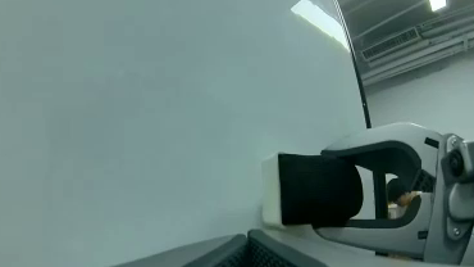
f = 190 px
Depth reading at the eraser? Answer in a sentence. Looking through the camera, the eraser is about 14.2 centimeters away.
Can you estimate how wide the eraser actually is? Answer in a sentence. A gripper closing on the eraser needs an opening of about 5.4 centimeters.
